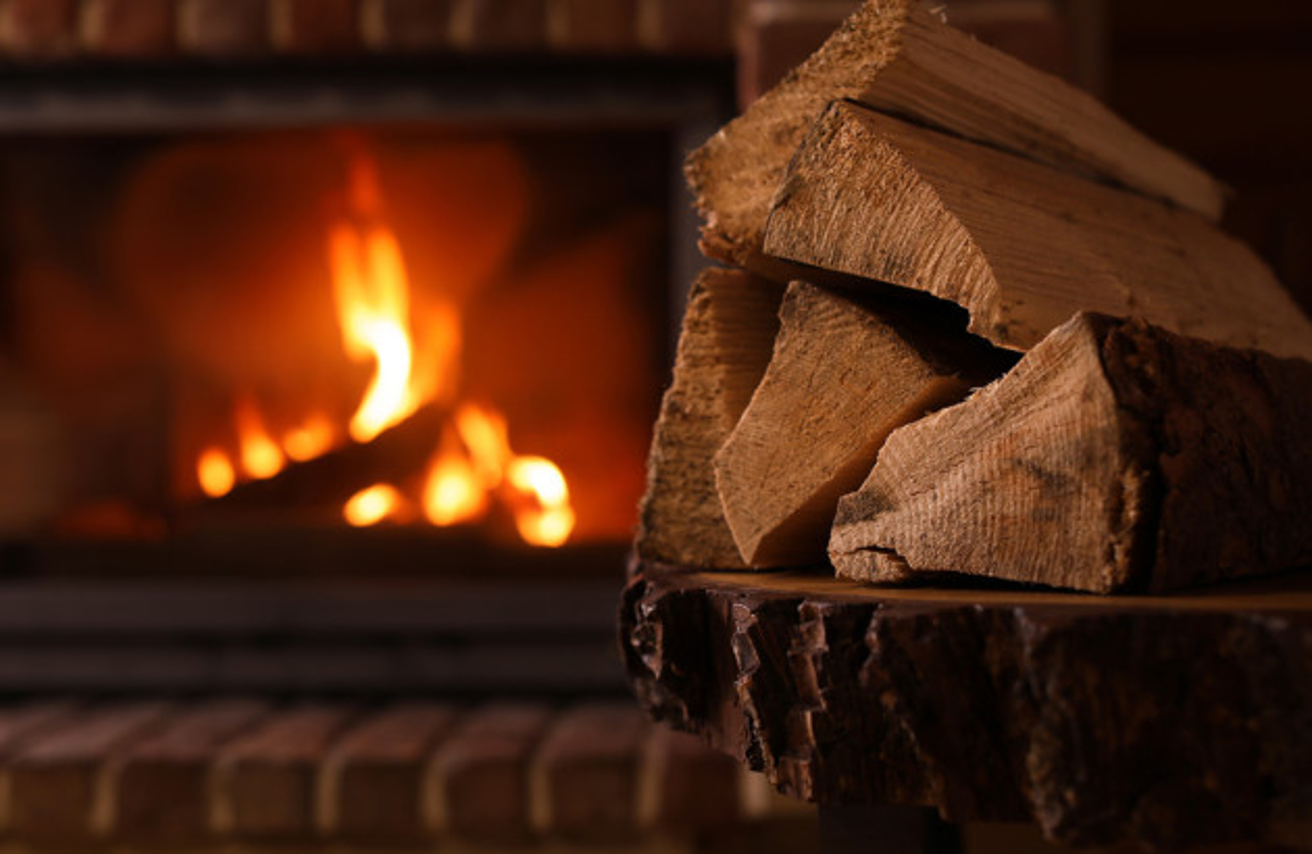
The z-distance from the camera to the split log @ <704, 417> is 72.3 centimeters.
